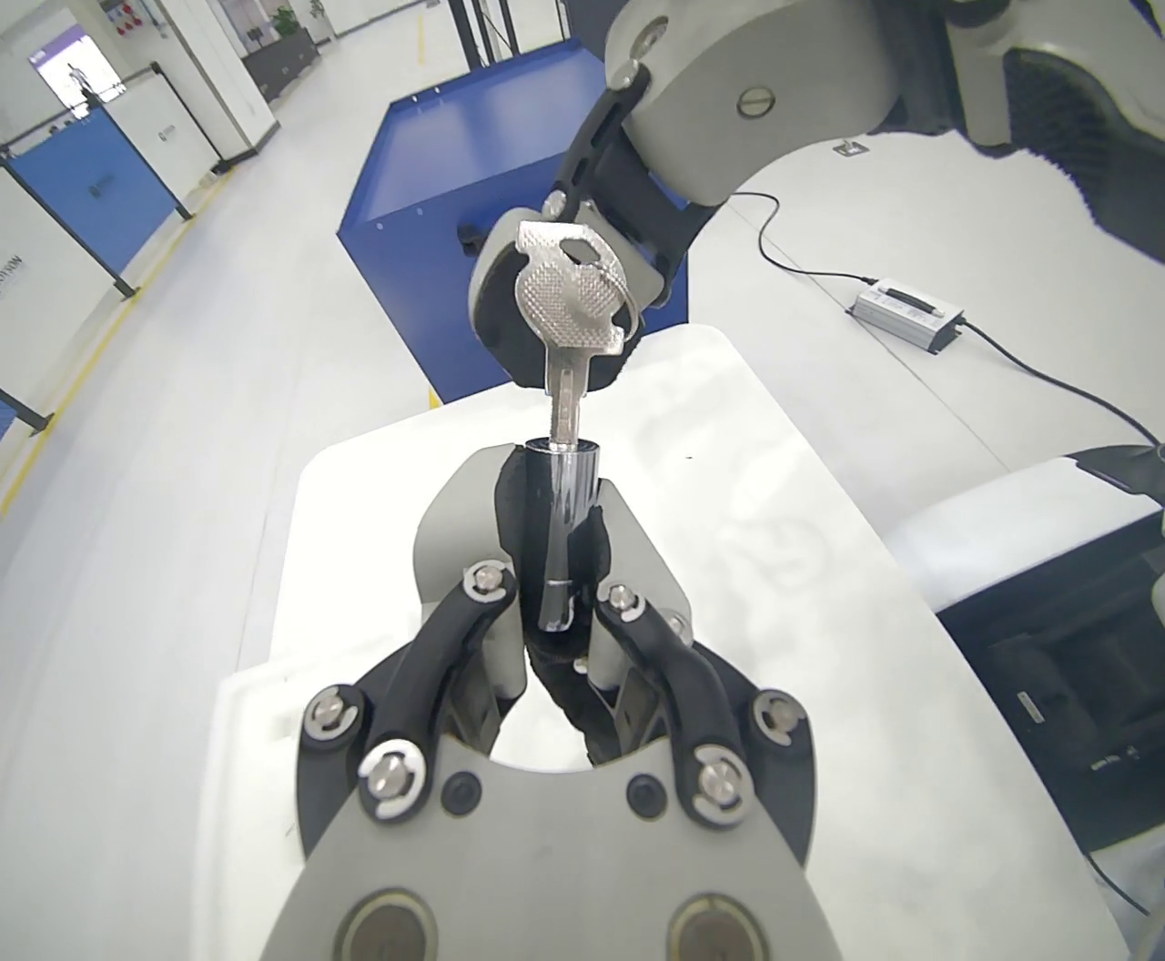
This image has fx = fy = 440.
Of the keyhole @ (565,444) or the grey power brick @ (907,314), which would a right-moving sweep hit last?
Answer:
the grey power brick
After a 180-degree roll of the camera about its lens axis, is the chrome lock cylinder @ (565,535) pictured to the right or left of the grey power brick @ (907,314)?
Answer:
right
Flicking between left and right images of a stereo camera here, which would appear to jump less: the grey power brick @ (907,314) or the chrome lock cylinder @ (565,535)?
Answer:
the grey power brick
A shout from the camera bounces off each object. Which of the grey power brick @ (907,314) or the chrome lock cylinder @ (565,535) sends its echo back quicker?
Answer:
the chrome lock cylinder
